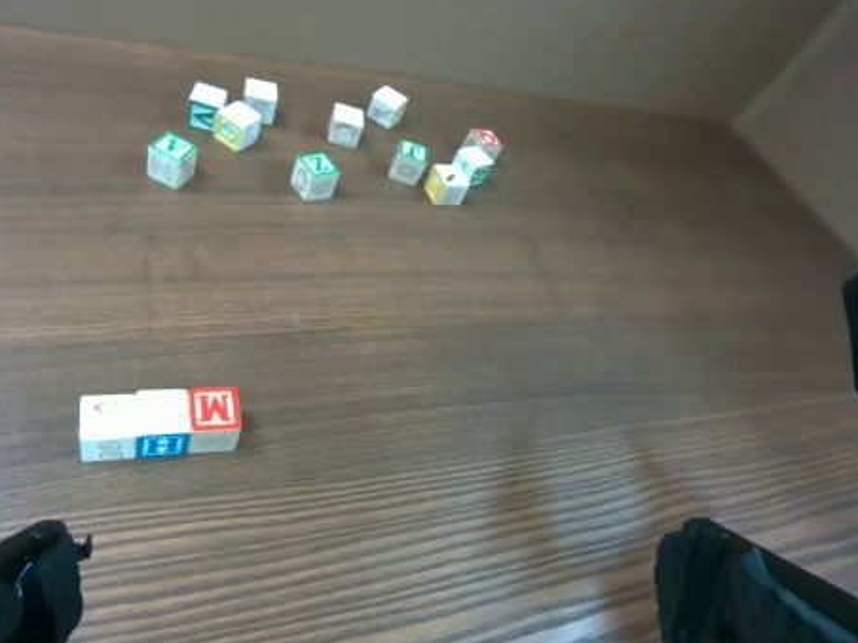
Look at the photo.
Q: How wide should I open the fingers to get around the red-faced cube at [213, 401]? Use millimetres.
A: Something like 28 millimetres.
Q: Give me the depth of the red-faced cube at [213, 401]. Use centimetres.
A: Roughly 38.1 centimetres.
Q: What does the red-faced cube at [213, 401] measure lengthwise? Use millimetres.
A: It's about 40 millimetres long.
